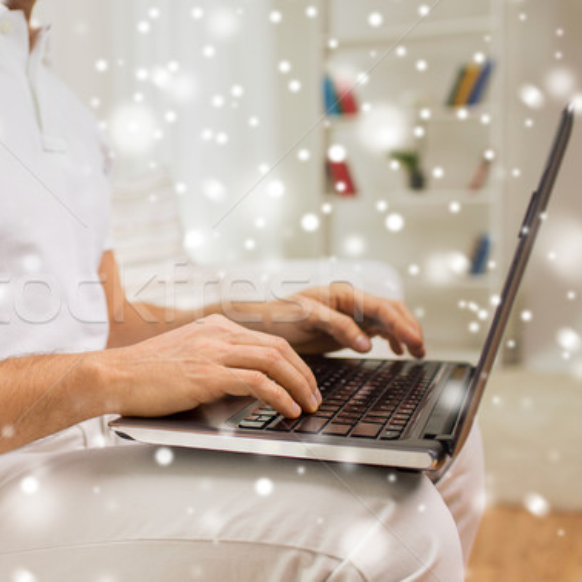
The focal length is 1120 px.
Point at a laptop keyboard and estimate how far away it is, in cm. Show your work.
Position in the image: (356, 399)
Endpoints: (239, 425), (431, 381)
Size in the image = sqrt((431 - 239)^2 + (425 - 381)^2) = 197 px
True size: about 15.6 cm
Distance = focal length * true size / size in the image = 1120 * 15.6 / 197 = 88.7 cm
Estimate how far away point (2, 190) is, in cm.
93.3
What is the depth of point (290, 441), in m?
0.72
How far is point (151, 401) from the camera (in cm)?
77.5
